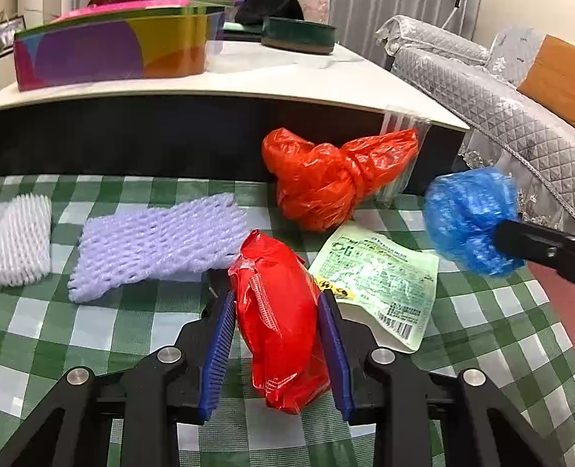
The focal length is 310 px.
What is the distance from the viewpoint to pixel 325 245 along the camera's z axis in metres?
0.25

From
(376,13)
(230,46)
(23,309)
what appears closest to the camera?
(23,309)

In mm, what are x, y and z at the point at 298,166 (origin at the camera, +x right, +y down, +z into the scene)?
(8, -50, 227)

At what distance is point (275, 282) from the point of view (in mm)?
115

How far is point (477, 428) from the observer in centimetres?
5.0

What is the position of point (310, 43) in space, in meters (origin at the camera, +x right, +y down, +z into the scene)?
(0.044, -0.340, 0.481)

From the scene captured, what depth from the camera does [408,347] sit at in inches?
7.23

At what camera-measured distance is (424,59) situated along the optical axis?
1.15 metres

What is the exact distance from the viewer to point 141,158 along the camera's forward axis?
0.28m

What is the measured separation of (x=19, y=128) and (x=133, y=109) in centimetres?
15.2

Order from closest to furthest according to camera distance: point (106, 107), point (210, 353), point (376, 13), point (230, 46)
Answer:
point (210, 353) → point (106, 107) → point (230, 46) → point (376, 13)

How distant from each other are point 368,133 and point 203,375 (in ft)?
0.87

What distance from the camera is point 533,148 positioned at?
24.78 inches

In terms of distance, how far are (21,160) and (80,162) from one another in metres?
0.09

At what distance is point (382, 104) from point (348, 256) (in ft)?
0.53

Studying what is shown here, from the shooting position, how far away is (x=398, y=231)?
11.71 inches

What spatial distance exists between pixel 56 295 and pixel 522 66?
200.1cm

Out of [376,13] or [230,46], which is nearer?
[230,46]

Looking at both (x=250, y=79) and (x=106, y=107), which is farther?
(x=250, y=79)

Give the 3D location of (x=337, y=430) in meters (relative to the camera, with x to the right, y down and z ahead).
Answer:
(0.029, 0.113, 0.150)

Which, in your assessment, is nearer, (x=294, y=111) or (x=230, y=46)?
(x=294, y=111)

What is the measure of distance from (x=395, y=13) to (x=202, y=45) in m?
2.12

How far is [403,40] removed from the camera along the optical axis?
1.33 m
